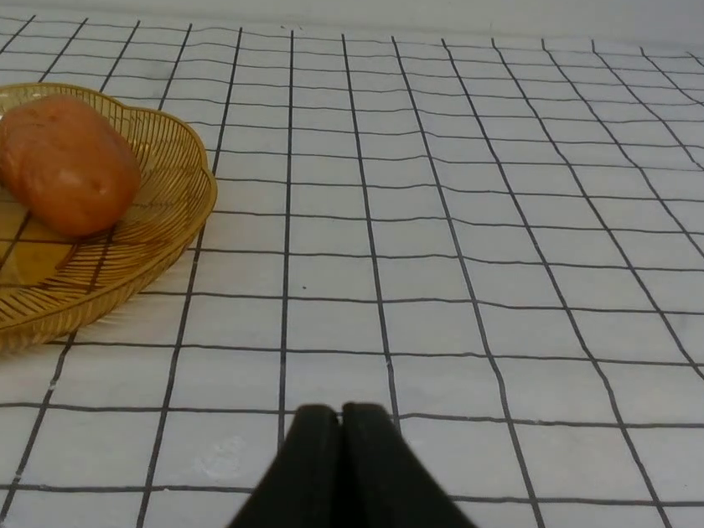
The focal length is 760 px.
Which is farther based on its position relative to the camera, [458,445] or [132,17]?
[132,17]

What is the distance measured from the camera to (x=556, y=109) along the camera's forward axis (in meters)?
0.619

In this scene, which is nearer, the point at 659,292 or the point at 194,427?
the point at 194,427

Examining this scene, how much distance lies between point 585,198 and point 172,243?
27.0cm

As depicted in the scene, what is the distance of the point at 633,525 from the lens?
11.29 inches

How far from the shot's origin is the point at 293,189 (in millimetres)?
470

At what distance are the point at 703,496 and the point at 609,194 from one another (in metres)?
0.247

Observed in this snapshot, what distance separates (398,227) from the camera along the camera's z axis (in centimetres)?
44.6

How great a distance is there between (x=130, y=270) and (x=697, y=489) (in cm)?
26.9

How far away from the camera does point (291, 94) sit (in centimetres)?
59.7

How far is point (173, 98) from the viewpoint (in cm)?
56.6

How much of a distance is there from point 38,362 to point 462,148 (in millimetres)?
332

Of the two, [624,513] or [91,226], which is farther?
[91,226]

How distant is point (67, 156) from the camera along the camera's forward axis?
1.200 feet

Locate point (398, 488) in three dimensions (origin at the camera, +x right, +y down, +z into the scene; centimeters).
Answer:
(0.5, 2.6, 8.9)

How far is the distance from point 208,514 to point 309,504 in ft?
0.654

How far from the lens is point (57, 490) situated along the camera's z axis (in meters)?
0.270

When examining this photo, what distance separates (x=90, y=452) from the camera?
11.27 inches

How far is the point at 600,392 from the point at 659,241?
0.502ft

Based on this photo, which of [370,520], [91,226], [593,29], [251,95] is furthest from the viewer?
[593,29]

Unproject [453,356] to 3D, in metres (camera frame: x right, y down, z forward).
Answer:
(0.047, 0.043, 0.354)

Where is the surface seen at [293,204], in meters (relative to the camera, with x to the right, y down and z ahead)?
(-0.035, -0.035, 0.454)

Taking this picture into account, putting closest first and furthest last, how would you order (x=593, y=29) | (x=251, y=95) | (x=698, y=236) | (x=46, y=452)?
1. (x=46, y=452)
2. (x=698, y=236)
3. (x=251, y=95)
4. (x=593, y=29)
